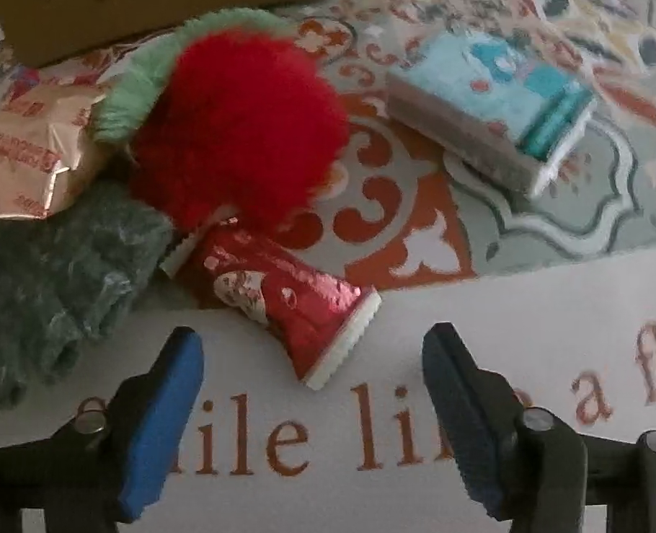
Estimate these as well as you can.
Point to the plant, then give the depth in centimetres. not visible
Find the teal tissue pack and give the pixel. (499, 111)
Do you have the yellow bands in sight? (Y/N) N
